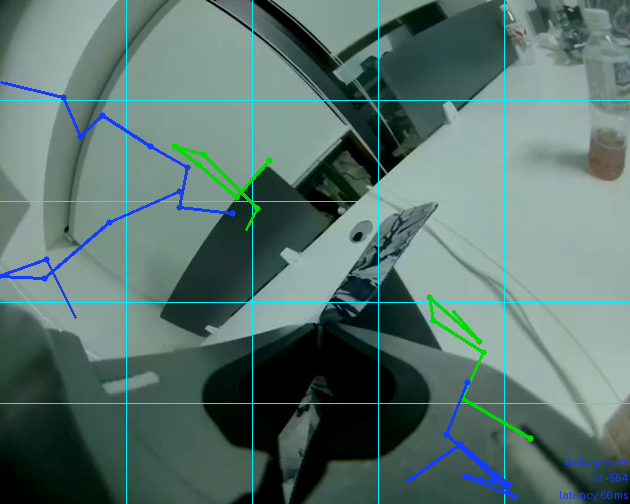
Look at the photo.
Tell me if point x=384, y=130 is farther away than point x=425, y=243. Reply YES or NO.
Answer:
YES
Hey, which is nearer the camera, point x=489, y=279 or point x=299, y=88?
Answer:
point x=489, y=279
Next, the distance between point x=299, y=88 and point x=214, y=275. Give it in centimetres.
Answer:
63.2
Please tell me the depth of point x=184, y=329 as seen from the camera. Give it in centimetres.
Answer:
65.3
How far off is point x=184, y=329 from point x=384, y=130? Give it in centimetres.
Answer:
115.2
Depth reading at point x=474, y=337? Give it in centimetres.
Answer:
15.8
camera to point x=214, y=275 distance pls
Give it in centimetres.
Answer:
51.7
